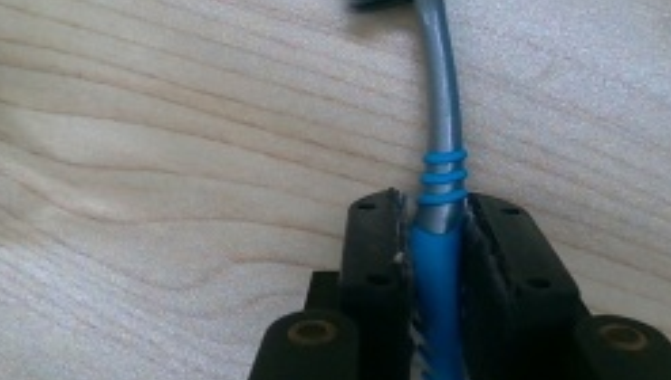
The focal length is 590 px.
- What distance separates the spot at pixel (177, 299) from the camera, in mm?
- 114 mm
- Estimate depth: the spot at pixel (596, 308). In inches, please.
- 4.2 in
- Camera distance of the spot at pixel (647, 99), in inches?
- 4.2 in
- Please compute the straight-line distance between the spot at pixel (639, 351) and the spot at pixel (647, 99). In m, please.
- 0.060 m
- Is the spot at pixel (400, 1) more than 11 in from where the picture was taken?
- No
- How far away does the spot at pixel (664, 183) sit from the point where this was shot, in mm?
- 106 mm
